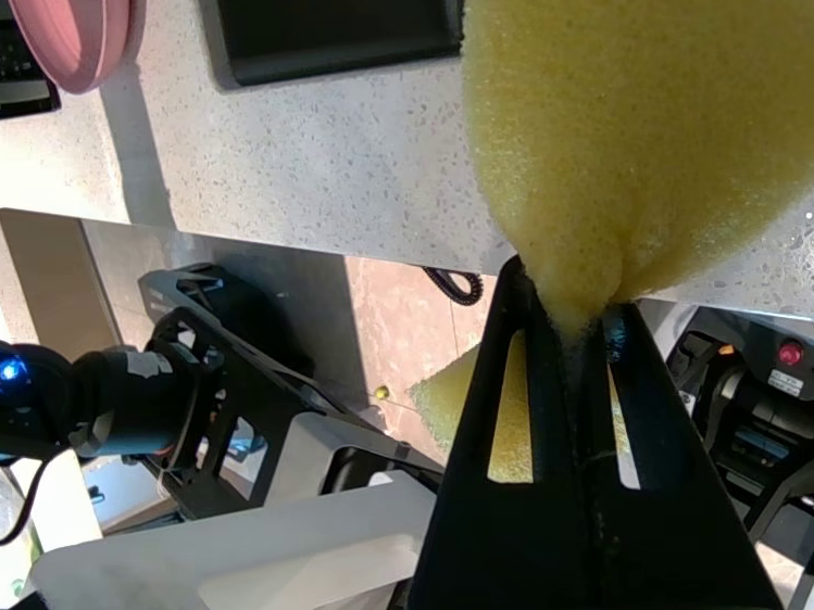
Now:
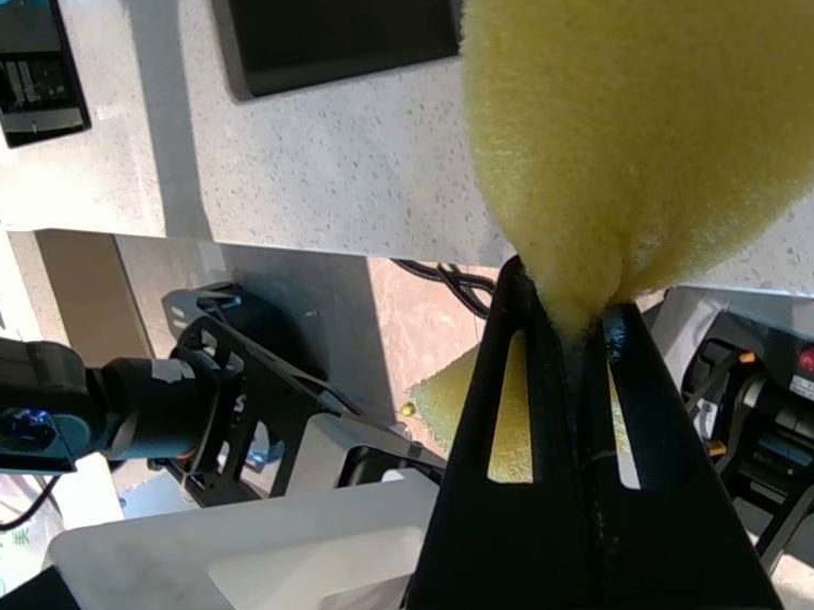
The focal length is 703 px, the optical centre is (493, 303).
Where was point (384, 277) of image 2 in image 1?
[359, 261]
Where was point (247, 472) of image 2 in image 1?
[227, 463]
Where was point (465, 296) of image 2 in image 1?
[443, 282]
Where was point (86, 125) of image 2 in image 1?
[55, 104]
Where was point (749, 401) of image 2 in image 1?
[727, 393]
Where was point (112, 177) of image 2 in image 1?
[83, 160]
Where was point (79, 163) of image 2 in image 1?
[47, 144]
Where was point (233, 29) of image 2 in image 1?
[217, 13]
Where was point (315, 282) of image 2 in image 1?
[288, 263]
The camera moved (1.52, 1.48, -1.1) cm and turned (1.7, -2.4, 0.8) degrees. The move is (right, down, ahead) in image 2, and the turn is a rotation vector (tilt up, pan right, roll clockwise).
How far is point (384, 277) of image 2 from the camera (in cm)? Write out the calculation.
Match in image 1: (359, 261)
Lens distortion: small
With the camera's turn undone = (359, 261) rotated by (-1.7, 2.4, -0.8) degrees = (389, 284)
Disparity in y = 284 − 277 = 7 px, too small to triangulate
Depth by eye ≈ 190.0 cm
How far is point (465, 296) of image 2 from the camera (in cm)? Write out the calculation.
Match in image 1: (443, 282)
Lens distortion: small
With the camera's turn undone = (443, 282) rotated by (-1.7, 2.4, -0.8) degrees = (472, 303)
Disparity in x = 472 − 465 = 7 px, too small to triangulate
Depth by eye ≈ 167.8 cm
